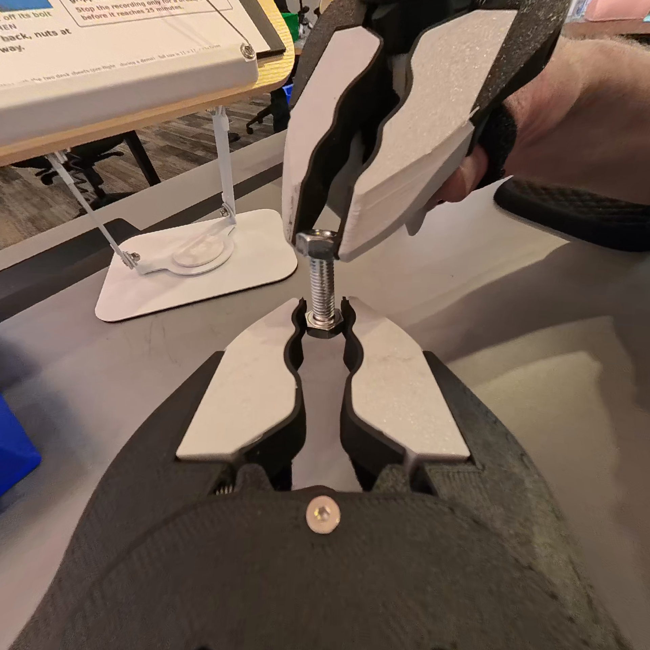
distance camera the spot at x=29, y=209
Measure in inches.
The depth is 84.9 inches.
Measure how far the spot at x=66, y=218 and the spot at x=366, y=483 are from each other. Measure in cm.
Around 281.1 centimeters, point to point.
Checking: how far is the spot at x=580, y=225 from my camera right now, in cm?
It's 31.3 centimeters away.
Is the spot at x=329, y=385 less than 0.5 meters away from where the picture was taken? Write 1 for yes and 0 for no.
1
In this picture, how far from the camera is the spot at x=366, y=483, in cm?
Estimated at 17.7 centimeters.
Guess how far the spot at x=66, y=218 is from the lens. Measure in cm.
The spot at x=66, y=218 sits about 201.3 centimeters away.
